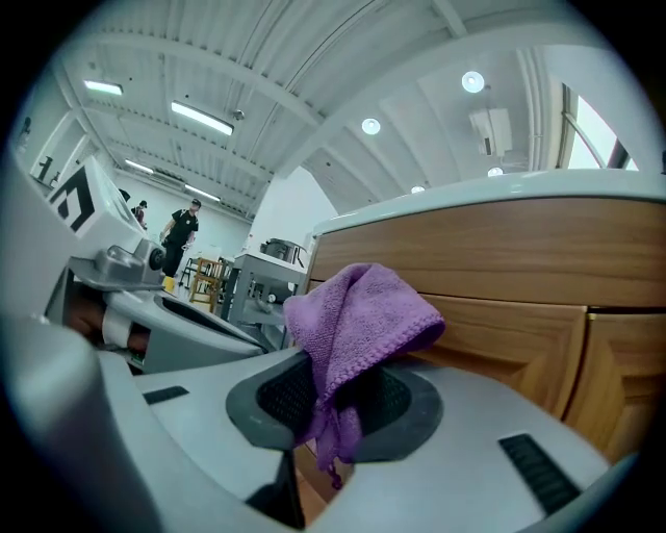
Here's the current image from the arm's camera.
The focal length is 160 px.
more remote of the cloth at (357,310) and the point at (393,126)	The point at (393,126).
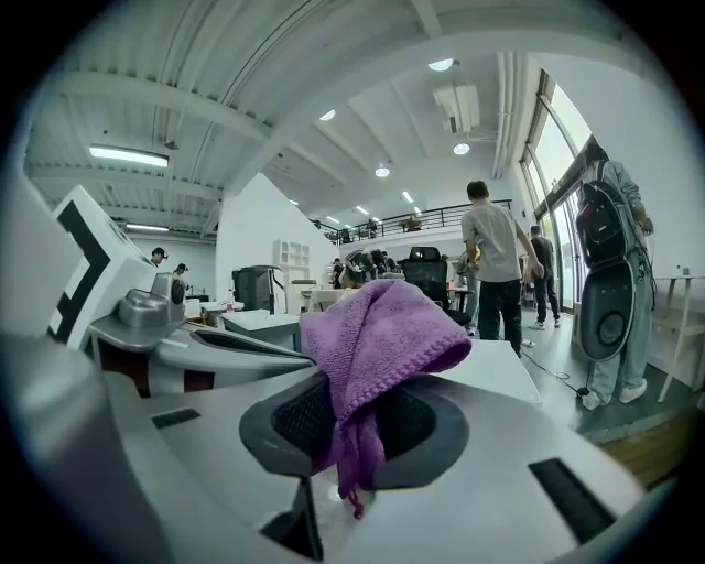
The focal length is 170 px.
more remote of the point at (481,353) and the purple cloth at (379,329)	The point at (481,353).
